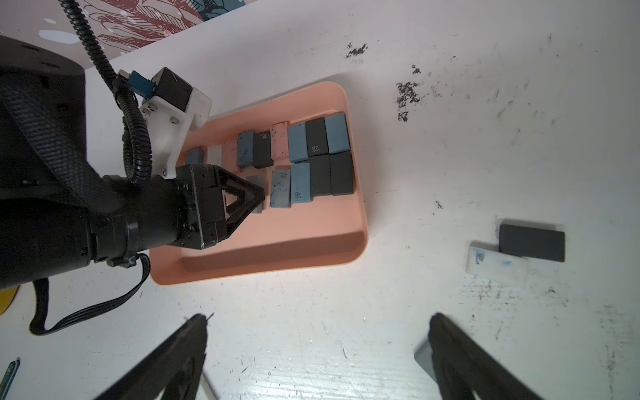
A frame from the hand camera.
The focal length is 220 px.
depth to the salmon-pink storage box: 26 cm.
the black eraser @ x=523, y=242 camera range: 20 cm.
